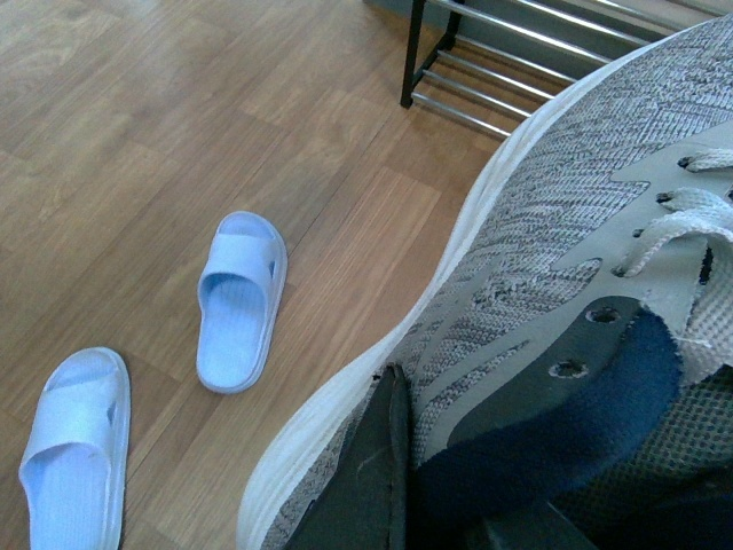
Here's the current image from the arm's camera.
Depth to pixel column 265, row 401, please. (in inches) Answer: 20.9
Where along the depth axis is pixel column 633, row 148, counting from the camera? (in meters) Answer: 0.117
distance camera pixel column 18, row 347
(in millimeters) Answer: 559
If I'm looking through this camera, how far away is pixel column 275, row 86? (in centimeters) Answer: 78.0
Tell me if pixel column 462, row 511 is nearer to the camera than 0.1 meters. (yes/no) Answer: yes
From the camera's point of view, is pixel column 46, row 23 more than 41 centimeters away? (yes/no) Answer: yes
